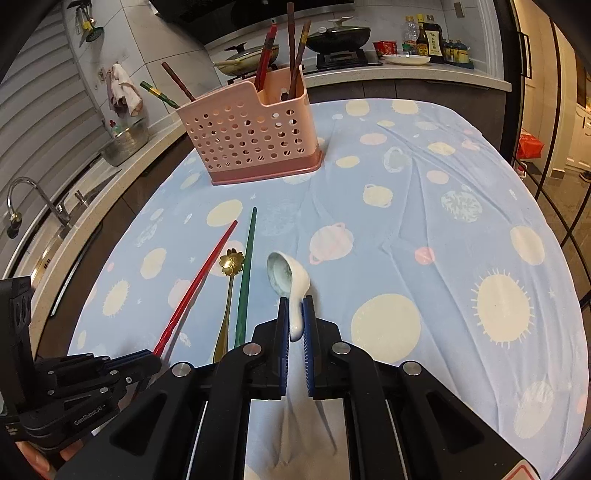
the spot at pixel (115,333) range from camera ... 0.206 metres.
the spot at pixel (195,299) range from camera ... 0.211 metres.
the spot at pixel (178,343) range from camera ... 0.182 metres.
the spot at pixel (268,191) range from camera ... 0.301 metres.
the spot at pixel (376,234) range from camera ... 0.207 metres.
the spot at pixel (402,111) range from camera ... 0.390 metres.
